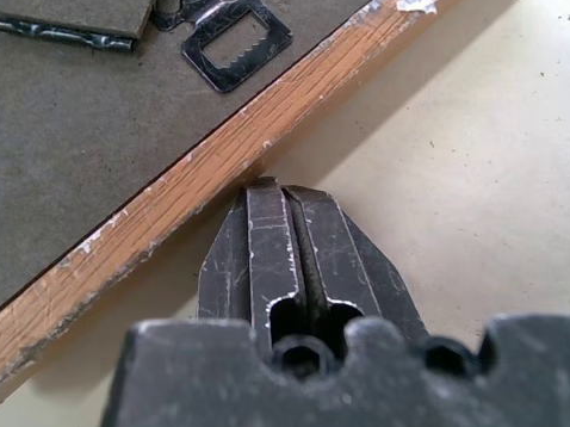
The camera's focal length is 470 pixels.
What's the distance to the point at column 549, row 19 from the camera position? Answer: 5.3 inches
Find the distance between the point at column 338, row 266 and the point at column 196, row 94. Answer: 2.0 inches
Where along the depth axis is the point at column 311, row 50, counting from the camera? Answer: 3.8 inches
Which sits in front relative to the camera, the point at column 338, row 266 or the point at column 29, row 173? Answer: the point at column 338, row 266
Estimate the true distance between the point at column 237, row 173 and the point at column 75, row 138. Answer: 1.4 inches
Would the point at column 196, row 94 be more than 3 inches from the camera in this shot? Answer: yes
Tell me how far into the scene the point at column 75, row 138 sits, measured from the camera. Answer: 3.7 inches
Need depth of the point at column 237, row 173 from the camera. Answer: 3.6 inches
